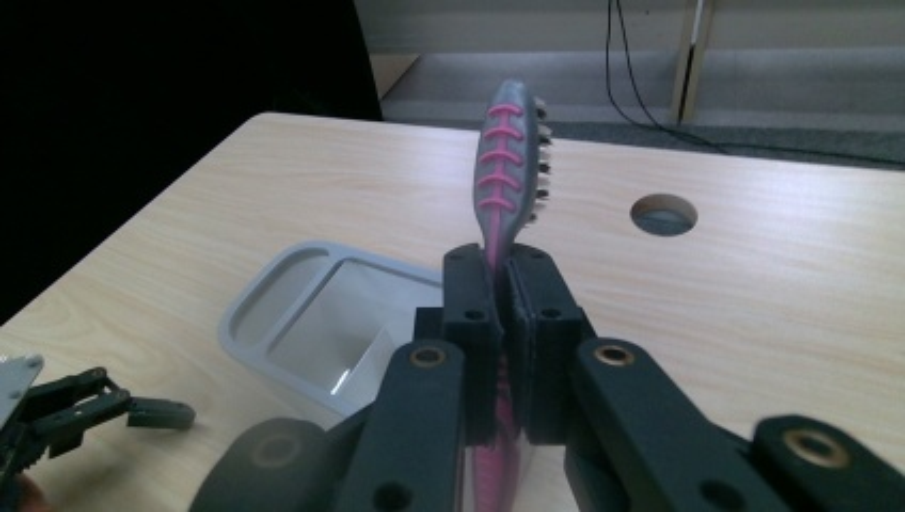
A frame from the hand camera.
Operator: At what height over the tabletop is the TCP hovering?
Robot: 19.5 cm
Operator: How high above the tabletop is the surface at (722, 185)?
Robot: 0.0 cm
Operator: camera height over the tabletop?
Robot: 28.1 cm
